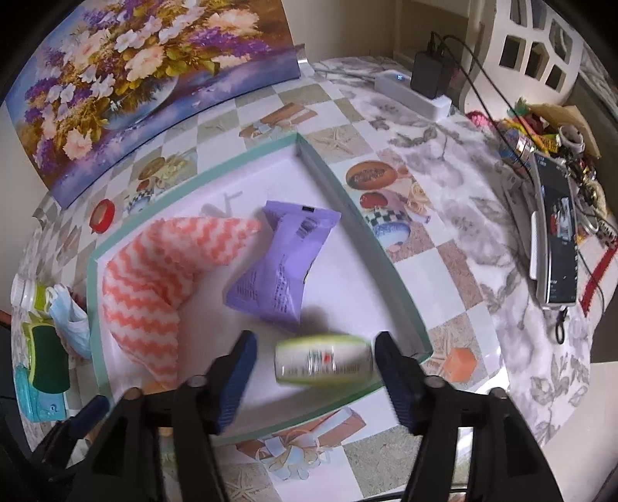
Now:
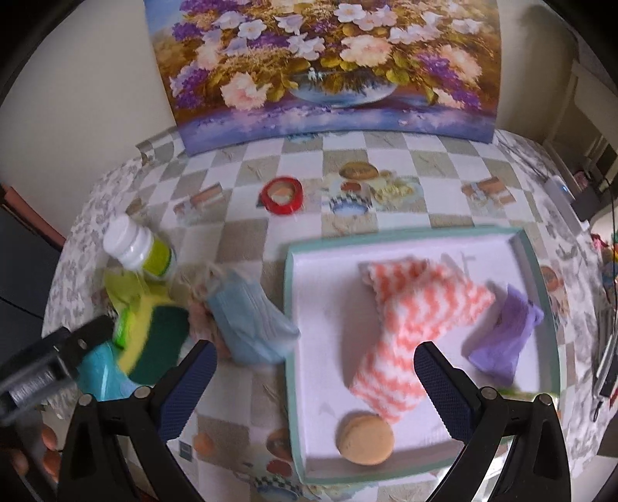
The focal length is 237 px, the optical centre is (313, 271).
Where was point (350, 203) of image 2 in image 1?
[140, 200]
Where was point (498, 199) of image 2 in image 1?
[290, 122]
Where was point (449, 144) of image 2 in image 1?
[244, 99]
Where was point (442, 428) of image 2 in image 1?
hidden
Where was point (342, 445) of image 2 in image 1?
hidden
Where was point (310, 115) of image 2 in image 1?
[124, 138]
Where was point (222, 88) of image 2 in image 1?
[64, 147]
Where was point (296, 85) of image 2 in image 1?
[106, 121]
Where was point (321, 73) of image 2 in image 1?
[119, 101]
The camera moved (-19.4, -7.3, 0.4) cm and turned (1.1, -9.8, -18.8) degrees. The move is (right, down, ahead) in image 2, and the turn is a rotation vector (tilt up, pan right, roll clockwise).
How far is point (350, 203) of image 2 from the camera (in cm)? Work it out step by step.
Match in image 1: (140, 200)
Lens distortion: too large to triangulate
Depth by eye ≈ 28.3 cm
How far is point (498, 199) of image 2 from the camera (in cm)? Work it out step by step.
Match in image 1: (290, 122)
Lens distortion: too large to triangulate
Depth by eye ≈ 25.6 cm
